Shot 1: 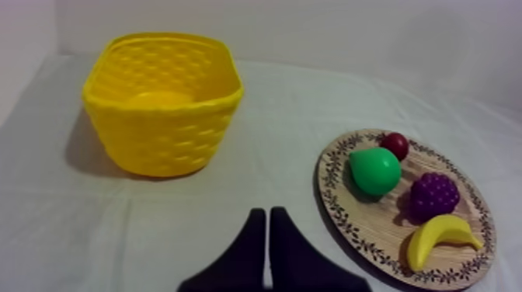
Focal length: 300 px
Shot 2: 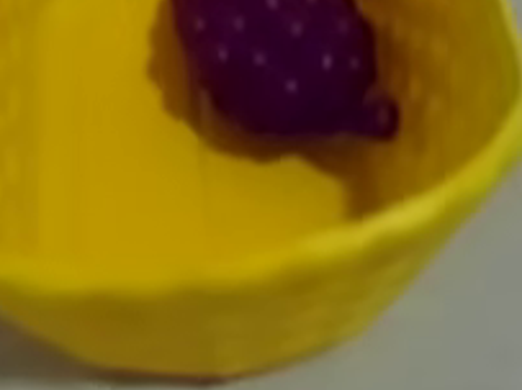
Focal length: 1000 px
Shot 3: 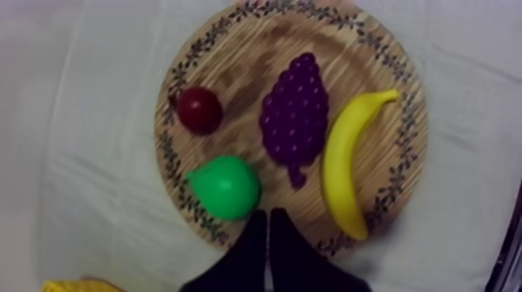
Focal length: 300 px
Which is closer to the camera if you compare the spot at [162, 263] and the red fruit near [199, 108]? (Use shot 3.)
red fruit near [199, 108]
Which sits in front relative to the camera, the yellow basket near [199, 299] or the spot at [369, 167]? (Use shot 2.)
yellow basket near [199, 299]
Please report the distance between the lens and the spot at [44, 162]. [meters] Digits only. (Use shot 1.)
0.340
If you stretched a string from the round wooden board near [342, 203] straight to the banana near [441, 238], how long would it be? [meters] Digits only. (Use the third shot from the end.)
0.148
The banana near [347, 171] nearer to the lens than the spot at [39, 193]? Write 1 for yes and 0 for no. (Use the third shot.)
1
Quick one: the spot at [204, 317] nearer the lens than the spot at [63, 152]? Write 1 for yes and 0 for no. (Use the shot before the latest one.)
1
